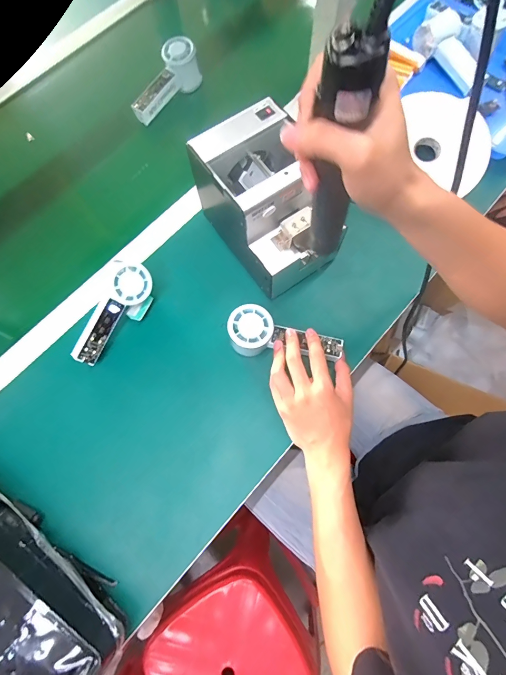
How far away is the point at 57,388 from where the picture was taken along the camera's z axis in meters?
0.466

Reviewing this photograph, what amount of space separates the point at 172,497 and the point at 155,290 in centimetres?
28.5

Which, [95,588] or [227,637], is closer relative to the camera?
[95,588]

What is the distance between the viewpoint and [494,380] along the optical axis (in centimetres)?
105.4

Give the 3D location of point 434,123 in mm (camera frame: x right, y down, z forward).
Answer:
(281, -330, 522)

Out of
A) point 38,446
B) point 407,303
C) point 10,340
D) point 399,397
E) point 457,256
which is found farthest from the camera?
point 399,397

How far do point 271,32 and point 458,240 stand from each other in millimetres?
1494

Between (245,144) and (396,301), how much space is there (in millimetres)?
298

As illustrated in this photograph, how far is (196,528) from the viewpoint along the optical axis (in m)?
0.411

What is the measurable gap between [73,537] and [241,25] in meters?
1.708

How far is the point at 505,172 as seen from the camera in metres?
0.548

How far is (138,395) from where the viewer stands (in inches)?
18.59

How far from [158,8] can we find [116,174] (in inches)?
17.27

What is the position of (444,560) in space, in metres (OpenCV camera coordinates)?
(0.167, 0.196, 0.289)

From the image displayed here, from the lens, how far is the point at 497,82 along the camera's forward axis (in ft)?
1.996

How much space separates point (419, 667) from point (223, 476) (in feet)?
0.847

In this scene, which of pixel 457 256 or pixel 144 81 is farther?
pixel 144 81

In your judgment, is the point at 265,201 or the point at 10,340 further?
the point at 10,340

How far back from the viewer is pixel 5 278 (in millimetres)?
1182

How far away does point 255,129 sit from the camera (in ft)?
1.356

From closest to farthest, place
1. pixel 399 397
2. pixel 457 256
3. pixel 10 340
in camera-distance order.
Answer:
pixel 457 256 → pixel 10 340 → pixel 399 397

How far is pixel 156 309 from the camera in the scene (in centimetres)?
49.8

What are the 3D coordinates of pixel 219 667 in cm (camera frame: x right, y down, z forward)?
(-6.1, 60.5, 60.8)
